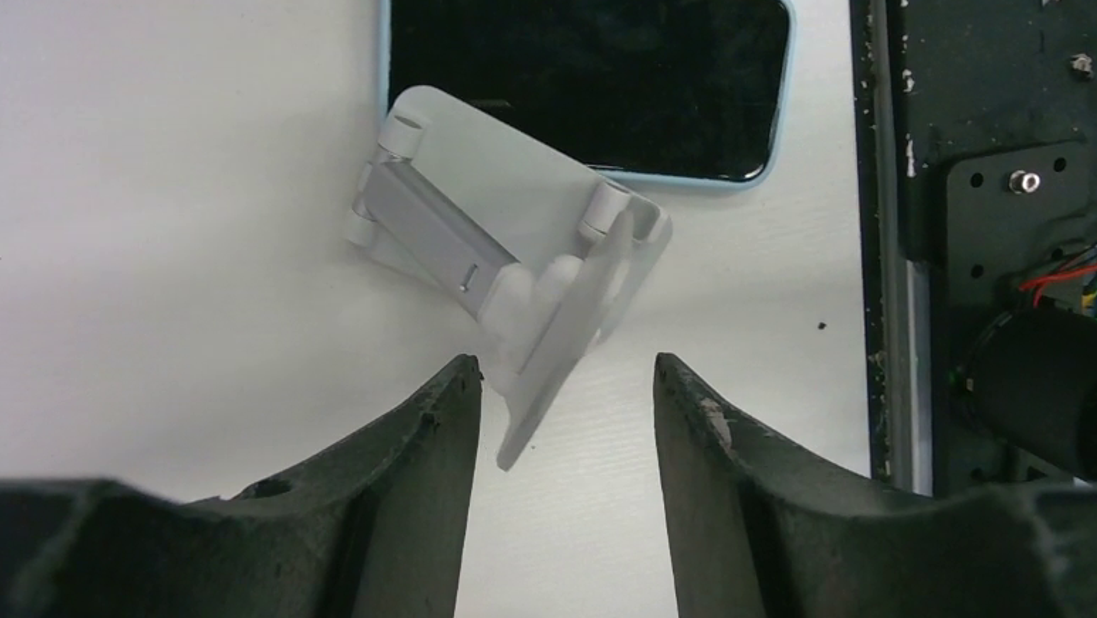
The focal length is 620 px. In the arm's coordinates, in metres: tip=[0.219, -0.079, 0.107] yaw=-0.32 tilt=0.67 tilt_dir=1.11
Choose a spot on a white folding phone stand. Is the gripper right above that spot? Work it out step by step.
White folding phone stand: pixel (554, 284)
Where the gripper would land: (564, 359)
Gap right in the image ≈ -0.002 m
Gap up in the image ≈ 0.017 m
Image right, in the arm's axes = (cos(yaw), sin(yaw)) = (cos(-0.32), sin(-0.32)) = (0.949, -0.315)
Image up, in the arm's axes = (-sin(yaw), cos(yaw)) = (0.315, 0.949)
Move = gap right × image right + gap up × image up = -0.002 × (0.949, -0.315) + 0.017 × (0.315, 0.949) = (0.003, 0.017) m
New position = tip + move = (0.219, -0.079) + (0.003, 0.017) = (0.222, -0.062) m
Distance to move = √(0.003² + 0.017²) = 0.017 m
Lined up (within 0.02 m)? 0.017 < 0.02, so yes
